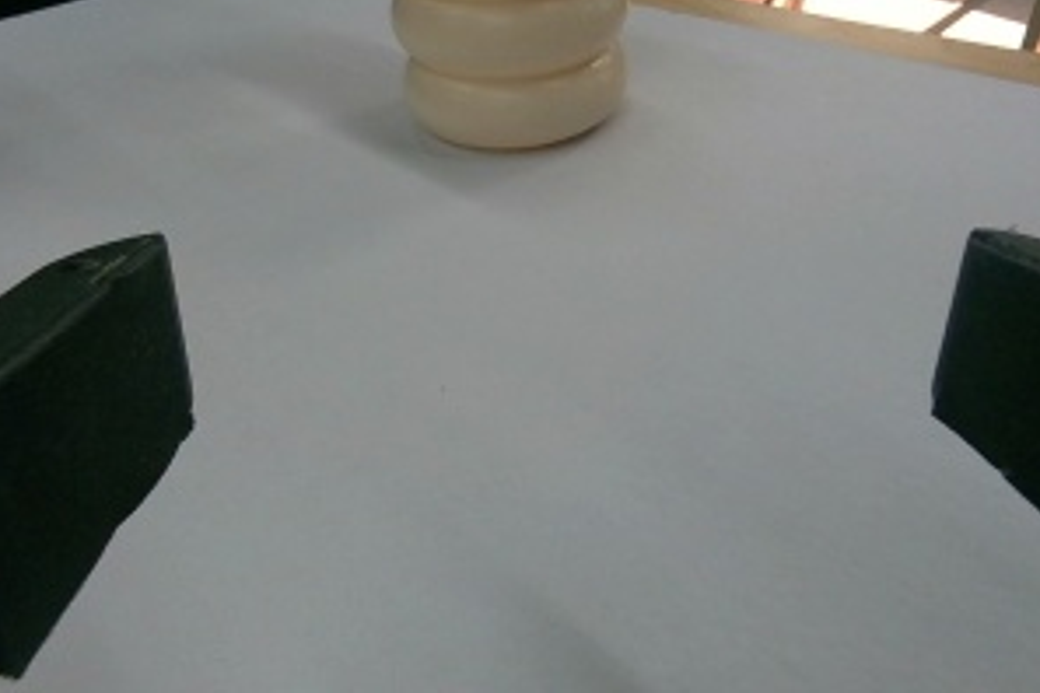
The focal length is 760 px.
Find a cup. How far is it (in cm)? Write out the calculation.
Location: (512, 1)
Edge pixels: (393, 7), (625, 7)
Apparent size = 625 − 393 = 232 px
Physical size ≈ 9.5 cm
Distance from the camera = focal length × physical size / apparent size = 760 × 9.5 / 232 = 31.1 cm
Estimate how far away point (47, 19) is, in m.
0.55
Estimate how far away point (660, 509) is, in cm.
18.0
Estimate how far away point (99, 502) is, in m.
0.07
